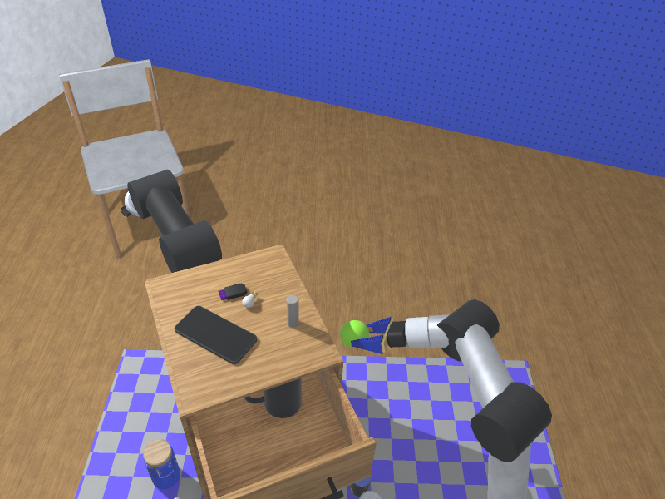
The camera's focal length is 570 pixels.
Question: Find the depth of the cylinder at x=293, y=311. I need it in feet.
Answer: Approx. 3.3 ft.

Question: is the plug at x=233, y=291 further away than 1.6 ft from cam
Answer: Yes.

Question: Compared with the phone at x=216, y=334, is the jar at x=161, y=464 closer to the camera?
Answer: No.

Question: Compute the depth of the point at x=59, y=454 in camera coordinates. I need it in feet.
Answer: Approx. 7.3 ft.

Question: Between the point at x=104, y=344 and the point at x=201, y=343, which is at greater depth?
Answer: The point at x=104, y=344.

Question: Which is the far one, the point at x=212, y=348 or the point at x=182, y=472?
Answer: The point at x=182, y=472.

